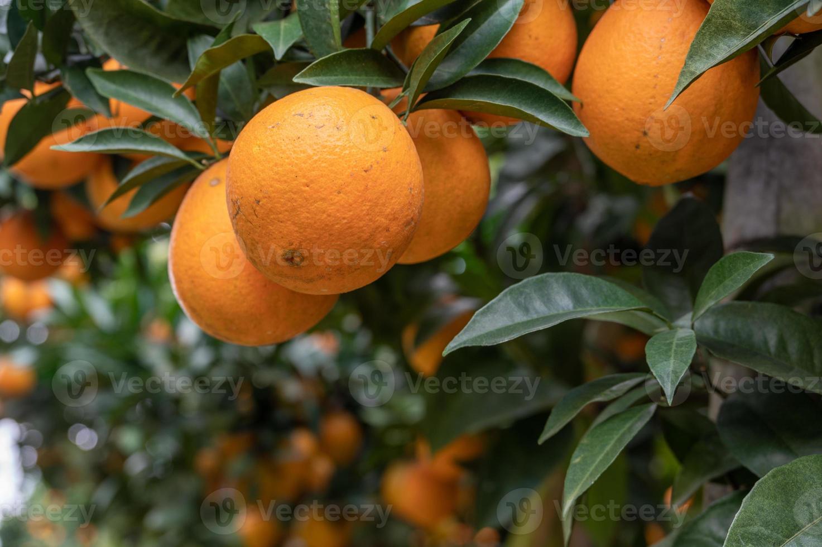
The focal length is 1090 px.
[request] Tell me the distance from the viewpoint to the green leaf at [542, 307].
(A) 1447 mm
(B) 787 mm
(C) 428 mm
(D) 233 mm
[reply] (C)
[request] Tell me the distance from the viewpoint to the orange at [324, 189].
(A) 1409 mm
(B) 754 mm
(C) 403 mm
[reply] (C)
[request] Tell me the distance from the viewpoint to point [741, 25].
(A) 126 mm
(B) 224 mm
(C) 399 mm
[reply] (C)
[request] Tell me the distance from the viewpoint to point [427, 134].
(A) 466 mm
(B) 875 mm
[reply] (A)
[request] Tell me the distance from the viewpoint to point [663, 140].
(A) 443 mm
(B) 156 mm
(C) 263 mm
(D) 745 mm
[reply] (A)
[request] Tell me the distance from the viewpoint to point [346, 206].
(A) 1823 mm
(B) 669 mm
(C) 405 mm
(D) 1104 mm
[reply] (C)
